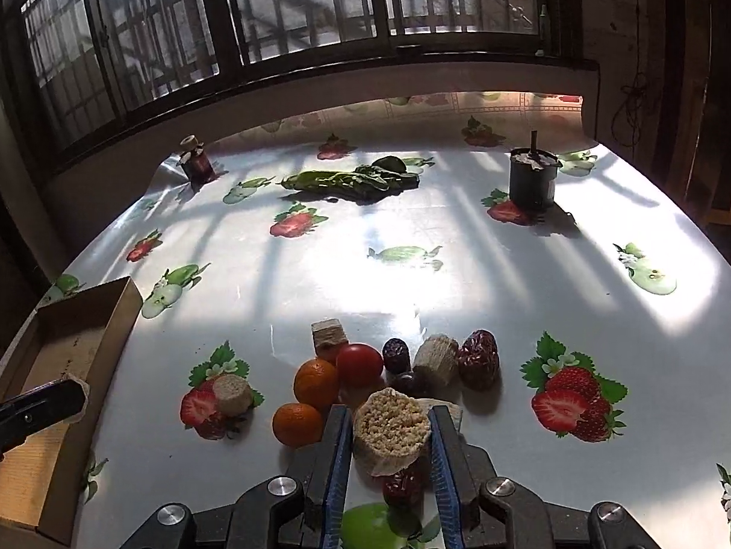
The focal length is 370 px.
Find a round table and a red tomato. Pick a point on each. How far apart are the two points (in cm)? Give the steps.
Round table: pixel (511, 277), depth: about 31.7 cm
Red tomato: pixel (359, 364), depth: about 24.4 cm
Difference across the image: about 14.7 cm
Depth difference = 31.7 - 24.4 = 7.3 cm
Straight-line distance = sqrt(difference across the image^2 + depth difference^2) = sqrt(14.7^2 + 7.3^2) = 16.4 cm
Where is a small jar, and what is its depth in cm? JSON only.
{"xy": [196, 161], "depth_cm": 62.2}
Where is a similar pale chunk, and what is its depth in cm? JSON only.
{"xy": [391, 436], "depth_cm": 11.2}
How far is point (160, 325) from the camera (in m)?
0.34
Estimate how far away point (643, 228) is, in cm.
33.0
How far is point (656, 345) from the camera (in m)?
0.24
